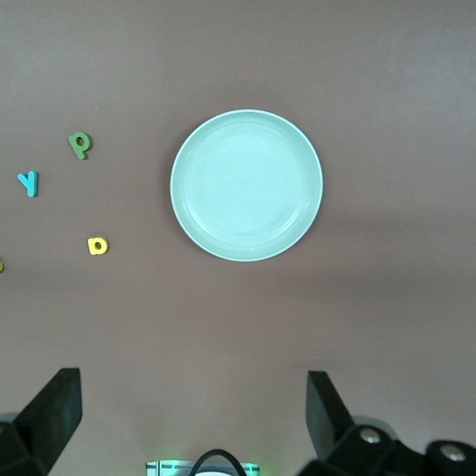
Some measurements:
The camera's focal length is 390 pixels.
### side-to-side offset of the blue plate at (247, 183) from fingertips
Measure in inches. Round it.
right: 2

### In the tool frame, where vertically is the blue plate at (247, 183) compared with the gripper's line of pointing in inches? Round it.
up: 4

### How far away along the pointing direction is the blue plate at (247, 183) from the gripper fingertips in inches? Round it.
14

